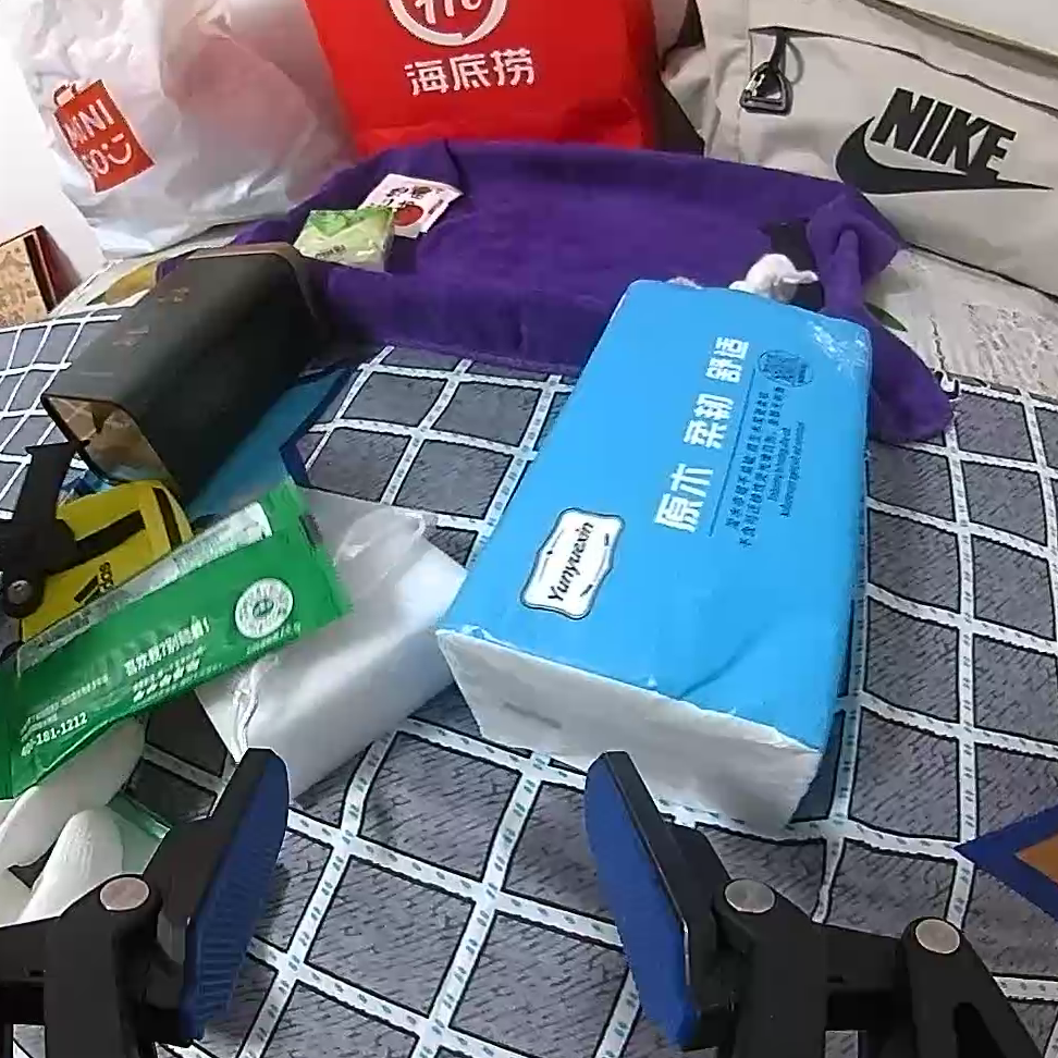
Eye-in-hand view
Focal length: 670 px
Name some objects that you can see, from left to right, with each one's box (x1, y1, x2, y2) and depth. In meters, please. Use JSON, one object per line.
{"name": "white plastic bag", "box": [197, 491, 465, 795], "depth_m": 0.167}
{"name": "purple towel", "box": [238, 140, 950, 441], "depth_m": 0.348}
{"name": "green snack packet", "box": [294, 207, 395, 272], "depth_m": 0.338}
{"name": "blue tissue pack", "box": [438, 282, 871, 829], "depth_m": 0.135}

